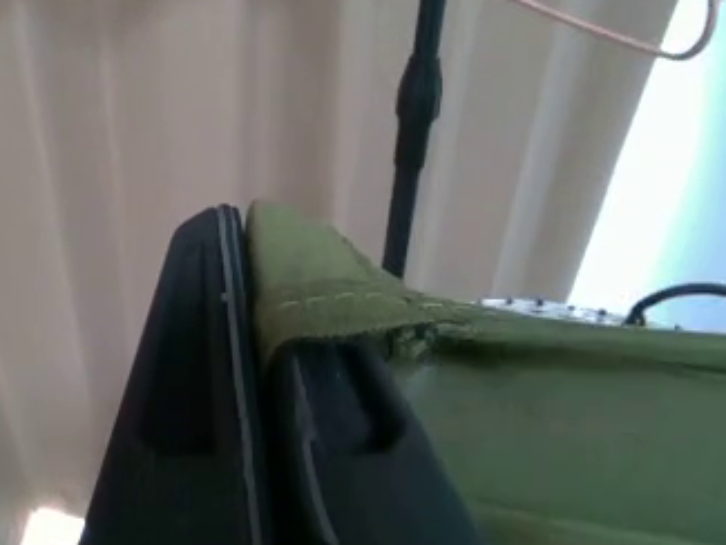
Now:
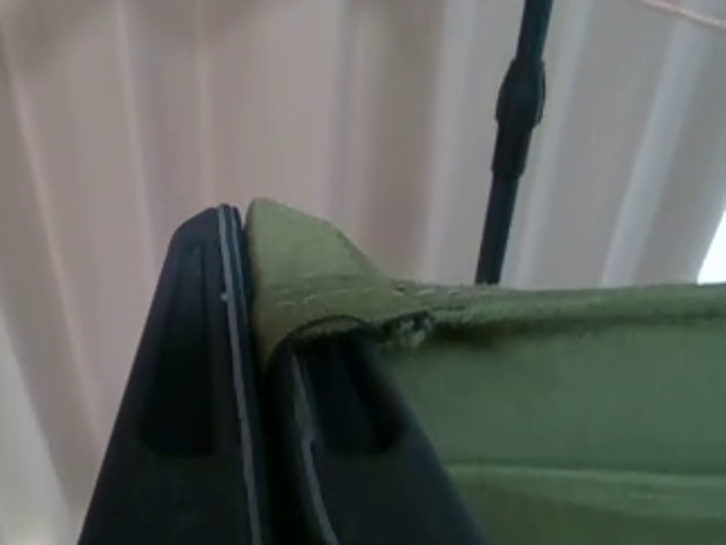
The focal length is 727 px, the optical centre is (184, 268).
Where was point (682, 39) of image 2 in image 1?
[563, 34]
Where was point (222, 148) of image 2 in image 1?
[128, 146]
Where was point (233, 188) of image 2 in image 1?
[143, 186]
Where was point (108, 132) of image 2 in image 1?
[12, 133]
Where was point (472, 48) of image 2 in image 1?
[370, 44]
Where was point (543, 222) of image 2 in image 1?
[441, 208]
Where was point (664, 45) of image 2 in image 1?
[547, 41]
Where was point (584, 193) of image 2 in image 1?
[477, 180]
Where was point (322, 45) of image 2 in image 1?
[225, 44]
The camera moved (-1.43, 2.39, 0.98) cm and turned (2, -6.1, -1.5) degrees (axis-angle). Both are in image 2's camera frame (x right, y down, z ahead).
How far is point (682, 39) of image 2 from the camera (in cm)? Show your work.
Same point in image 1: (563, 34)
Lens distortion: too large to triangulate
Estimated depth ≈ 93.4 cm
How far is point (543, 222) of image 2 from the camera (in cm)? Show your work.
Same point in image 1: (441, 208)
Lens distortion: small
Without the rotation = (441, 208) rotated by (-2, 6.1, 1.5) degrees = (532, 239)
Shift in y = 239 − 222 = 17 px
Pixels from centre = 239 − 268 = -29 px
Depth = (focal length × move down − pixels from centre × move ahead) / shift = (727 × 2.39 − (-29) × 0.98) / 17 = (1737.53 − (-28.42)) / 17 = 1765.95 / 17 = 103.9 cm
